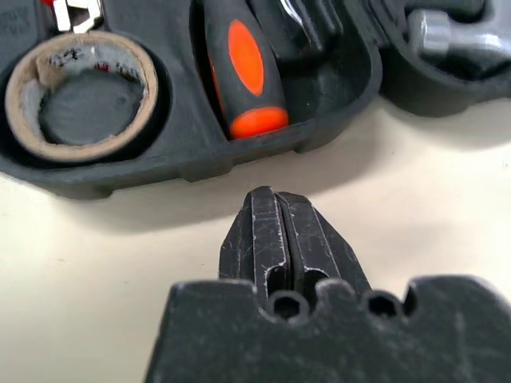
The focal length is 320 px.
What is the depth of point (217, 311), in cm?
4.7
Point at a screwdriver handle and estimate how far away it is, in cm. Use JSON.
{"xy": [239, 67], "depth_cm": 11.4}
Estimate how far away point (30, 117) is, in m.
0.112
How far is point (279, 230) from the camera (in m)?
0.072
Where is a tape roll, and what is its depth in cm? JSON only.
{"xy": [81, 95], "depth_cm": 11.6}
